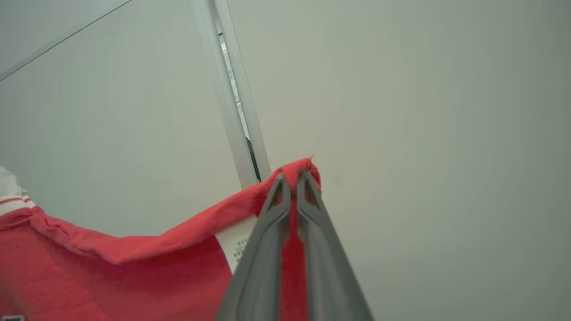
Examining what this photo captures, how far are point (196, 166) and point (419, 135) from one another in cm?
51.4

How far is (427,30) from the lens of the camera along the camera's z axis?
1.342 ft

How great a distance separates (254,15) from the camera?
0.49 meters

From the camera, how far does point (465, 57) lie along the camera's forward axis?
15.75 inches

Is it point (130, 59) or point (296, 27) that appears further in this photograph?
point (130, 59)

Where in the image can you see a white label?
(239, 247)

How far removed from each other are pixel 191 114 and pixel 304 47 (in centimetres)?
31.6

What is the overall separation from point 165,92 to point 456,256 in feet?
2.51

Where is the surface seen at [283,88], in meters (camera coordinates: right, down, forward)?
(-0.003, -0.163, 0.495)

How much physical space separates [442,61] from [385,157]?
21.1 cm

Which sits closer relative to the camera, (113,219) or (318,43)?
(318,43)

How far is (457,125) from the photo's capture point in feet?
1.38

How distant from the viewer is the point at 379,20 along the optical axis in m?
0.43

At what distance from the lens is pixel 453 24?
1.296 feet

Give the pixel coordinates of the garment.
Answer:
[111,267]

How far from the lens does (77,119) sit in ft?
2.02

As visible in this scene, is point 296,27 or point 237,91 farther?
point 237,91

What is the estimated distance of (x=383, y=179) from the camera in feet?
1.53

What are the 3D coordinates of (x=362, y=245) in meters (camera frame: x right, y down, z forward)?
(0.173, 0.191, 0.489)
